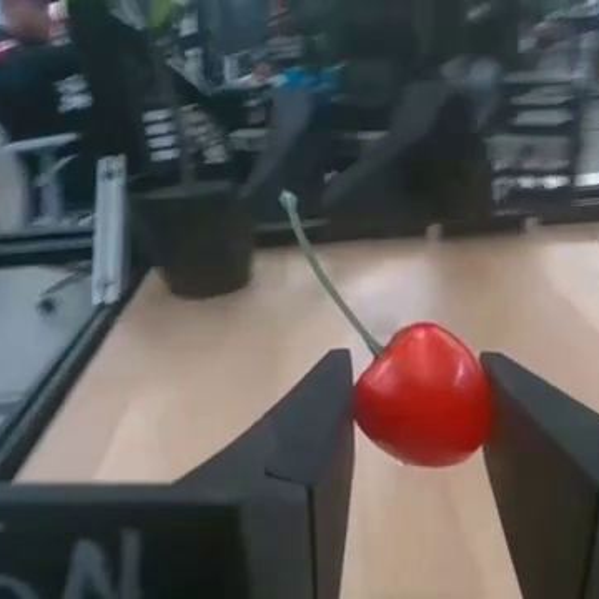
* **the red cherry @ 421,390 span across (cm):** 2.3
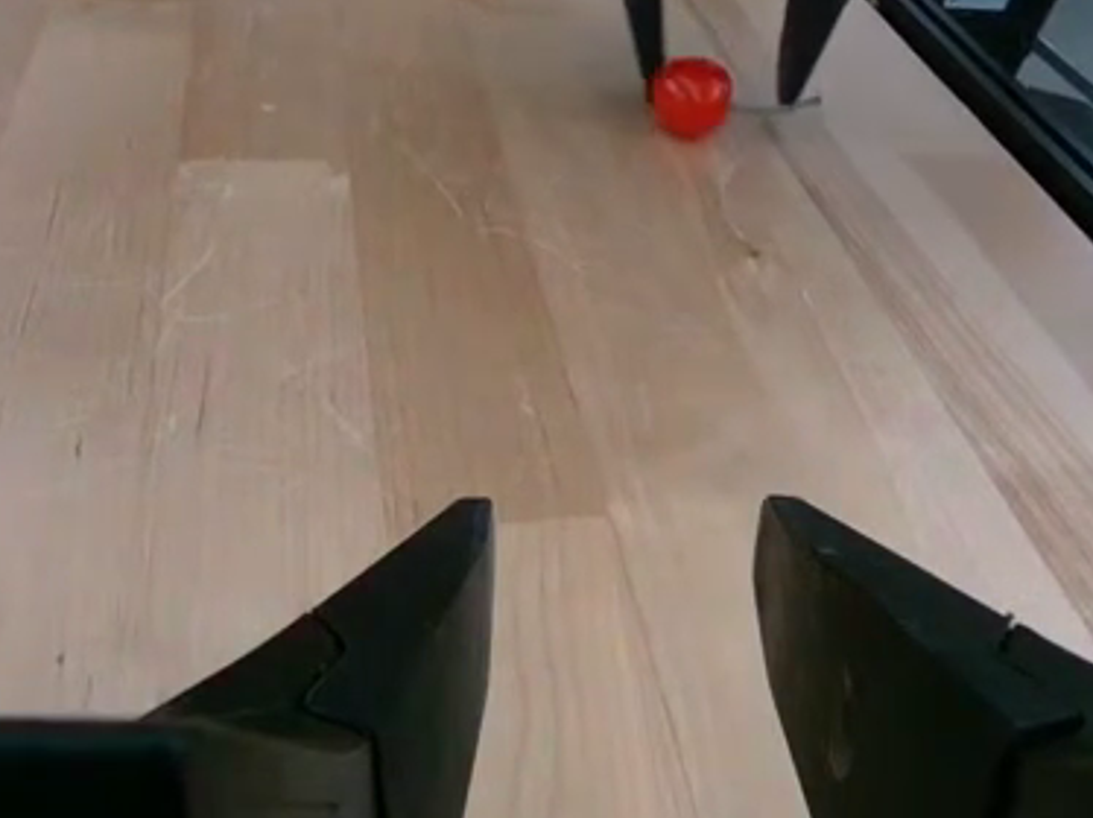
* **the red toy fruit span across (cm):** 2.6
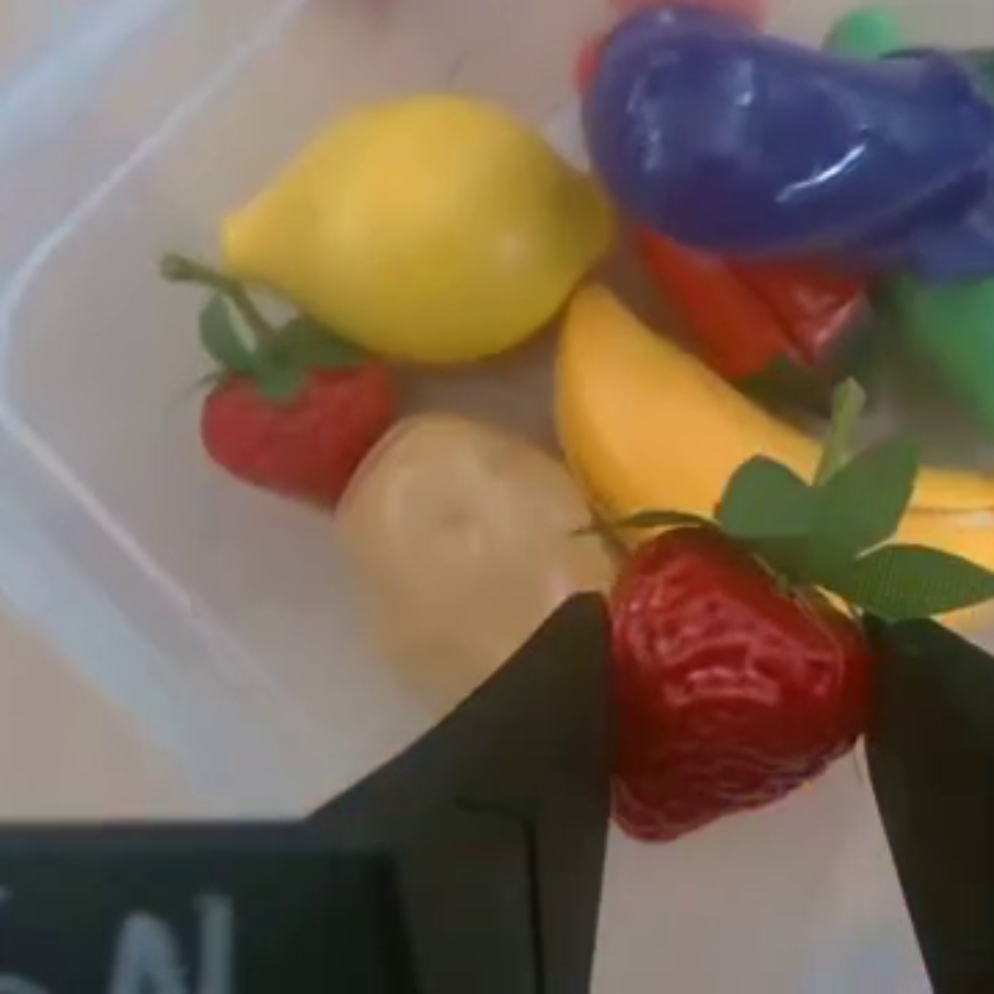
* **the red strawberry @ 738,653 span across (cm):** 2.7
